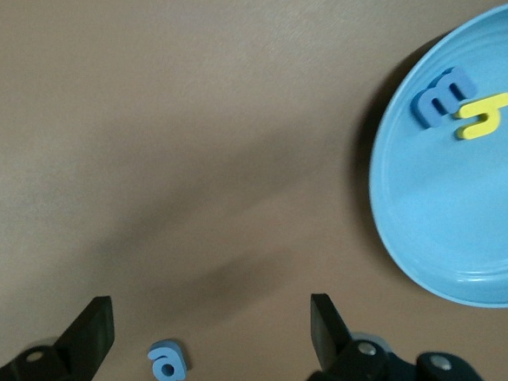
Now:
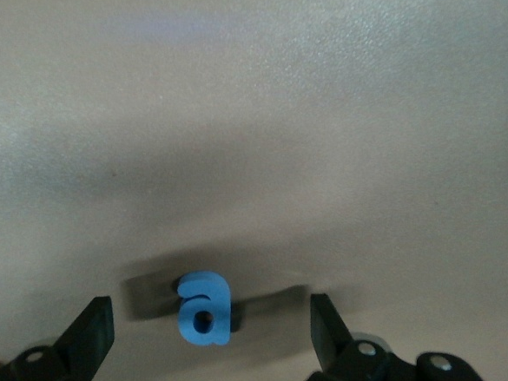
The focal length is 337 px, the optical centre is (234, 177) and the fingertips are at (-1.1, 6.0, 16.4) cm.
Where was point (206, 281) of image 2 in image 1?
[166, 348]
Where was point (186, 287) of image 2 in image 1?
[153, 353]
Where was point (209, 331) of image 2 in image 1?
[172, 374]
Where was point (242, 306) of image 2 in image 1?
[191, 356]
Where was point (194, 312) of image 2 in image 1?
[161, 365]
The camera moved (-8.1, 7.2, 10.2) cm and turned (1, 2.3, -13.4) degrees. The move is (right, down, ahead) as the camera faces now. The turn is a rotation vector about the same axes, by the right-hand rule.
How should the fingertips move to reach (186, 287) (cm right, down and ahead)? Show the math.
Same point in image 1: (153, 353)
Lens distortion: small
With the camera's turn undone = (153, 353) rotated by (-1, -2.3, 13.4) degrees = (98, 337)
Parallax in x = 98 - 186 = -88 px
Pixels from centre = 98 - 234 = -136 px
Depth = (focal length · move right - pixels from centre · move ahead) / parallax = (337 · (-8.1) - (-136) · 10.2) / (-88) = (-2729.7 - (-1387.2)) / (-88) = -1342.5 / (-88) = 15.3 cm
Right of the camera = (x - centre x) · depth / focal length = (186 - 234) · 15.3 / 337 = -2.2 cm
Down from the camera = (y - centre y) · depth / focal length = (287 - 177) · 15.3 / 337 = 5.0 cm
Offset = (right, down, depth) - fingertips = (-2.2, 5.0, 15.3) - (-1.1, 6.0, 16.4) = (-1.1, -1.0, -1.1) cm
Would closing now pinch that exact spot? maybe
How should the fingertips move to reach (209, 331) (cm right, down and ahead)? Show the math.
Same point in image 1: (172, 374)
Lens distortion: small
With the camera's turn undone = (172, 374) rotated by (-1, -2.3, 13.4) degrees = (112, 362)
Parallax in x = 112 - 209 = -97 px
Pixels from centre = 112 - 234 = -122 px
Depth = (focal length · move right - pixels from centre · move ahead) / parallax = (337 · (-8.1) - (-122) · 10.2) / (-97) = (-2729.7 - (-1244.4)) / (-97) = -1485.3 / (-97) = 15.3 cm
Right of the camera = (x - centre x) · depth / focal length = (209 - 234) · 15.3 / 337 = -1.1 cm
Down from the camera = (y - centre y) · depth / focal length = (331 - 177) · 15.3 / 337 = 7.0 cm
Offset = (right, down, depth) - fingertips = (-1.1, 7.0, 15.3) - (-1.1, 6.0, 16.4) = (0.0, 1.0, -1.1) cm
Would closing now pinch that exact spot? yes
